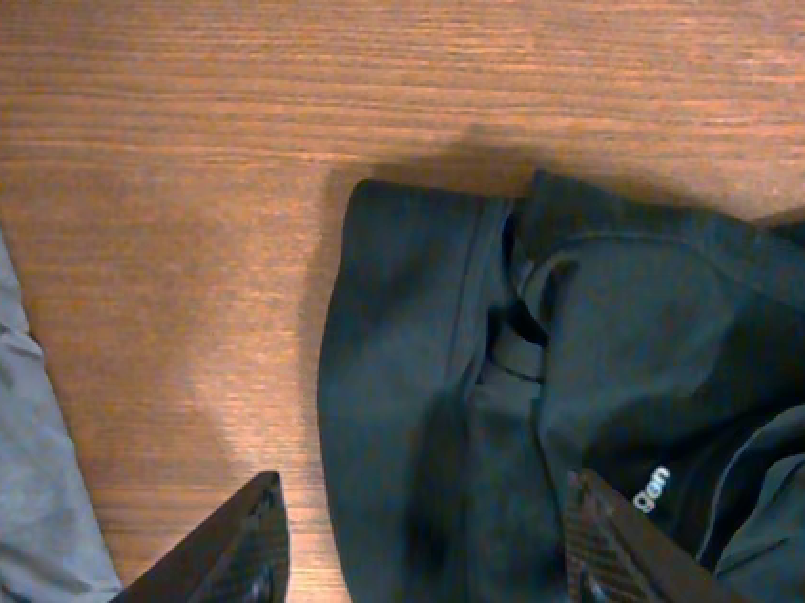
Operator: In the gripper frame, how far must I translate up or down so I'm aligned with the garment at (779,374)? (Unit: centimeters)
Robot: down: 7.7 centimetres
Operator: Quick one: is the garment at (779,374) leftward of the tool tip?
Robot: nope
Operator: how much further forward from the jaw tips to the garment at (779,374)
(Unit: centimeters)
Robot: about 14.6 centimetres
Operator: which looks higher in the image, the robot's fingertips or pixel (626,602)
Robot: the robot's fingertips
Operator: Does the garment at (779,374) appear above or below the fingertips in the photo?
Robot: above
